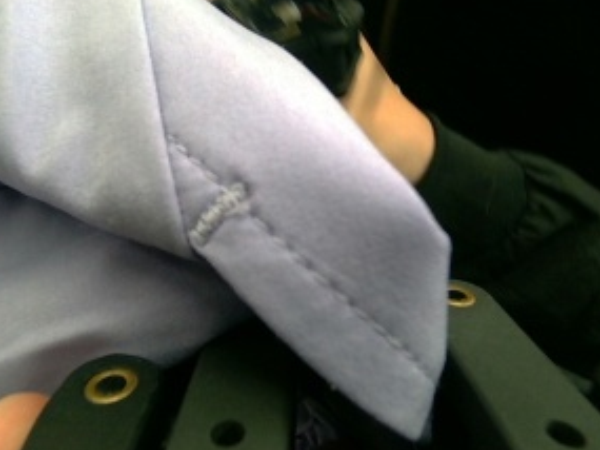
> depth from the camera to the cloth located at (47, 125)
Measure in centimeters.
Somewhere near 6.7 cm.
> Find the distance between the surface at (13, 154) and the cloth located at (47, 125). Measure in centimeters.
Roughly 0.7 cm in a straight line.
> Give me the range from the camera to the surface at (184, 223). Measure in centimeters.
It's roughly 6.2 cm from the lens.
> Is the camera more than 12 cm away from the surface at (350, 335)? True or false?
False
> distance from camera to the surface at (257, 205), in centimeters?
6.1 cm, roughly.
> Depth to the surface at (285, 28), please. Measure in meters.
Close to 0.179 m.
